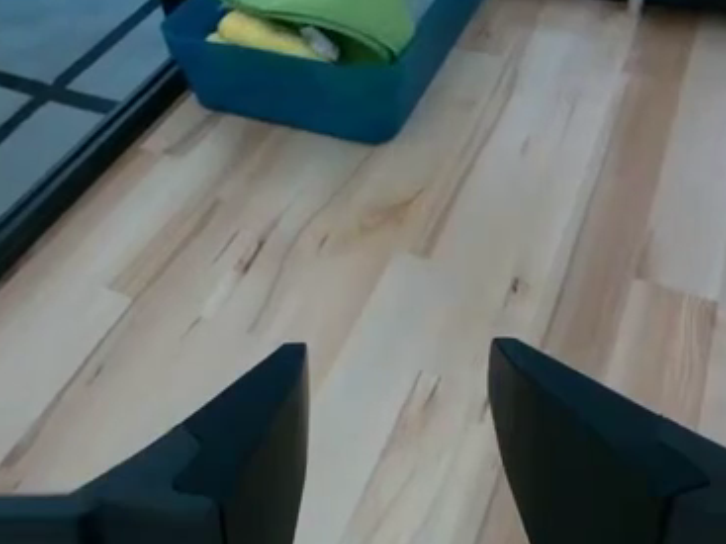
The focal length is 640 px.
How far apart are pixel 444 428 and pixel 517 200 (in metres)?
0.16

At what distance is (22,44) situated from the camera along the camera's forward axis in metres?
2.28

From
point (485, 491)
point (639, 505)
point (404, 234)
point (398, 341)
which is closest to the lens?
point (639, 505)

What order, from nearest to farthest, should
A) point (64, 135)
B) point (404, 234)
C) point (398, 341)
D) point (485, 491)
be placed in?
point (485, 491)
point (398, 341)
point (404, 234)
point (64, 135)

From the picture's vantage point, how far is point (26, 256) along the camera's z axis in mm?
410

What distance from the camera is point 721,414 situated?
309 mm

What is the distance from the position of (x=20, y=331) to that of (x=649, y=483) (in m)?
0.39

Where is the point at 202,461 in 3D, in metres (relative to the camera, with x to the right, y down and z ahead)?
(-0.016, 0.019, 0.065)

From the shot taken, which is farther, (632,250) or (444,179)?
(444,179)

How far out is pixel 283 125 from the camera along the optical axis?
1.557 ft

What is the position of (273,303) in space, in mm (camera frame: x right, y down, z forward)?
(-52, 18, 371)

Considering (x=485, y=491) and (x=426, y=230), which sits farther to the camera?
(x=426, y=230)

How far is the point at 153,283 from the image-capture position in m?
0.39

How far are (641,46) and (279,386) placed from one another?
20.00 inches

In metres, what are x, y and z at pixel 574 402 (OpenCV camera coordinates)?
(0.026, 0.016, 0.081)

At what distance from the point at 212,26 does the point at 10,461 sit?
33.7 cm

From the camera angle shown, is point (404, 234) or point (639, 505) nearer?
point (639, 505)

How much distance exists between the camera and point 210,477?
6.2 centimetres

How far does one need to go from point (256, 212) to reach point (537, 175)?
18.5cm

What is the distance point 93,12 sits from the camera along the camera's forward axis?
94.04 inches

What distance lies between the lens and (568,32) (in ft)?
1.71

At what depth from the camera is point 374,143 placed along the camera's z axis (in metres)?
0.45

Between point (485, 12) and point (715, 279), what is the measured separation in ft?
1.02
